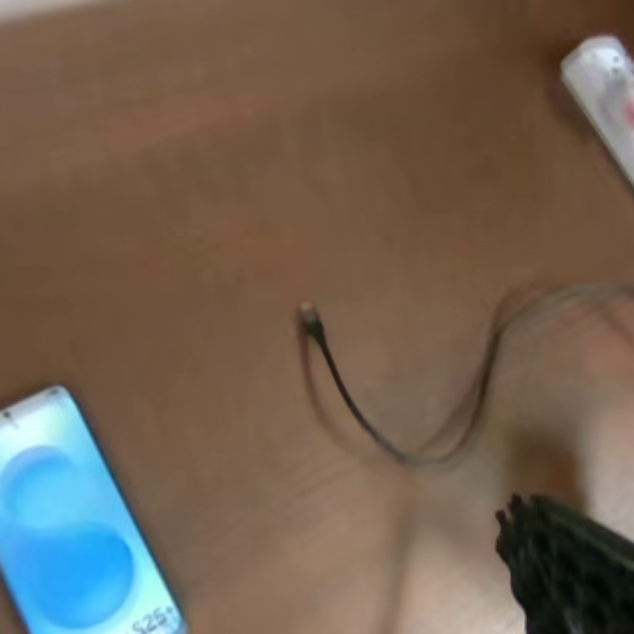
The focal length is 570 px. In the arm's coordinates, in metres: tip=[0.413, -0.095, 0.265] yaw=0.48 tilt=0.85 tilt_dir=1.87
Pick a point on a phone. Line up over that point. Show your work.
Phone: at (78, 564)
Going straight down, the gripper lands at: (156, 536)
Offset right in the picture: about -0.043 m
Offset up in the picture: about -0.016 m
Picture right, in the arm's axes = (cos(yaw), sin(yaw)) = (cos(0.48), sin(0.48)) = (0.887, 0.462)
Picture up, in the arm's axes = (-sin(yaw), cos(yaw)) = (-0.462, 0.887)
Move = offset right * picture right + offset up * picture up = -0.043 * (0.887, 0.462) + (-0.016) * (-0.462, 0.887) = (-0.031, -0.034) m
New position = tip + move = (0.413, -0.095) + (-0.031, -0.034) = (0.382, -0.129) m
Distance to move = sqrt((-0.031)^2 + (-0.034)^2) = 0.046 m
Already lined up (within 0.02 m)? 0.046 >= 0.02, so no
